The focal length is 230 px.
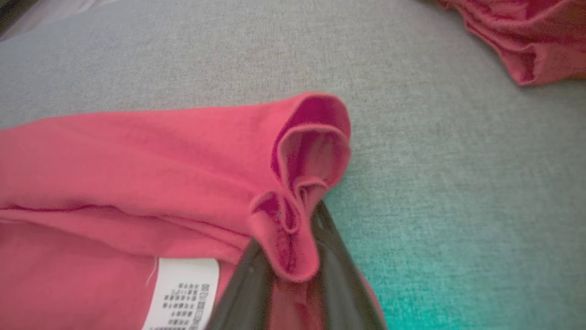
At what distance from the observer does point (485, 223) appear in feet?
0.291

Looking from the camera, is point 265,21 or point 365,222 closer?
point 365,222

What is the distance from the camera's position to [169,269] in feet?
0.291

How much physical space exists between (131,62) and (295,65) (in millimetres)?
124

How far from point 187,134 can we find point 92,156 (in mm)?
47

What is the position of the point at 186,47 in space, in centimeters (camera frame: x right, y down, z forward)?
(-7.6, -9.6, 15.8)

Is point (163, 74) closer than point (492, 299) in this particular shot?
No

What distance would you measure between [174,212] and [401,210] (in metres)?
0.095

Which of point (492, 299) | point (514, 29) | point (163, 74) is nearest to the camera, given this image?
point (492, 299)

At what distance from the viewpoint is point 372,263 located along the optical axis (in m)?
0.089

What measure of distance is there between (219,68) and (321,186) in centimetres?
10.8

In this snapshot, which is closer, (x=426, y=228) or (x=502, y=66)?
(x=426, y=228)

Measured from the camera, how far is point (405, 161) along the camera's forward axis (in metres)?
0.102

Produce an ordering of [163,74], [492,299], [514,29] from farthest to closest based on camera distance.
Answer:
[163,74] → [514,29] → [492,299]

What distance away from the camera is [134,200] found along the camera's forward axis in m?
0.094

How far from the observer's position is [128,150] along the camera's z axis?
0.354 feet

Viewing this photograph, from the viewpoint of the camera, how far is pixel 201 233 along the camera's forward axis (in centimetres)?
9.4

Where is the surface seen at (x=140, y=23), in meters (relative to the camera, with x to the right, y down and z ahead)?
(-0.133, -0.139, 0.190)

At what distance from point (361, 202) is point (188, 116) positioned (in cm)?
9.8

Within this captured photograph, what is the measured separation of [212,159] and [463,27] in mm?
169

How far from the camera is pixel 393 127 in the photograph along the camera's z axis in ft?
0.360

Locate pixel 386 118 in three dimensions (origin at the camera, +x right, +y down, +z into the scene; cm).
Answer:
(4.7, -3.2, 11.2)

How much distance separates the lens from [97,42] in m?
0.187
